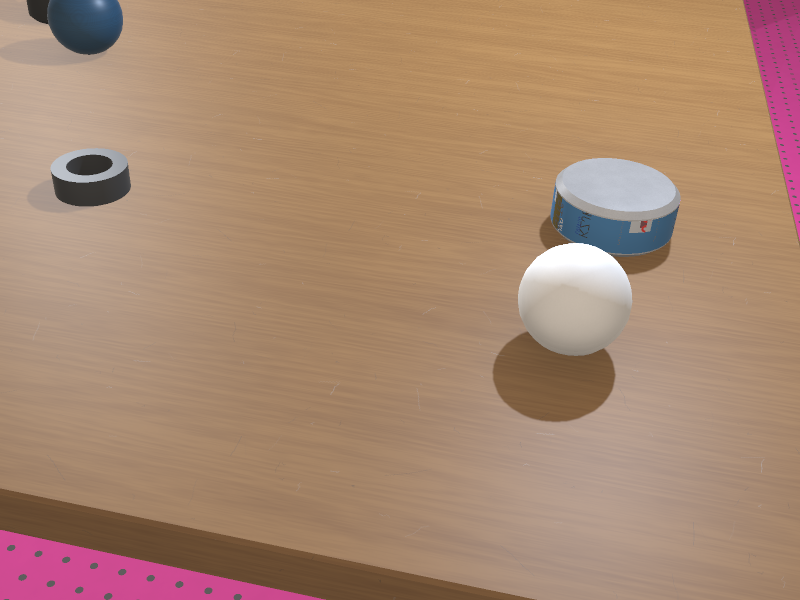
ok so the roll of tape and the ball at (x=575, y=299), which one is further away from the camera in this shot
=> The roll of tape
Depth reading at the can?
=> Approx. 62.9 centimeters
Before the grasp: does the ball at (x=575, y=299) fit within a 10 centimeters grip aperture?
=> Yes
